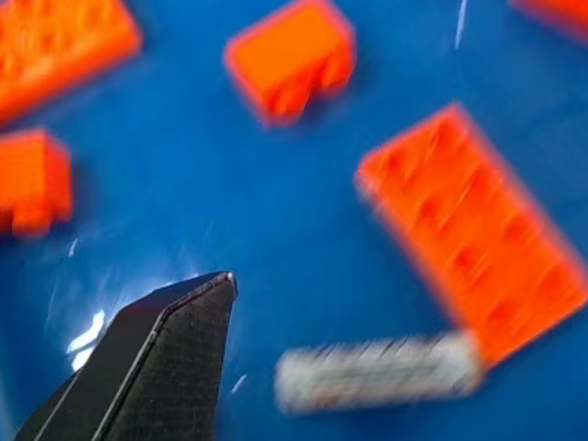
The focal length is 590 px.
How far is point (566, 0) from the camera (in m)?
0.175
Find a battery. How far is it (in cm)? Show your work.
Position in the image: (375, 370)
Opposite edges: (274, 384), (481, 362)
Size in pixels = sqrt((481 - 274)^2 + (384 - 362)^2) = 208 px
True size ≈ 5.1 cm
Depth = focal length * true size / size in pixels = 590 * 5.1 / 208 = 14.5 cm
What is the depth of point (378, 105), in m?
0.173
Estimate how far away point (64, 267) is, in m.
0.163
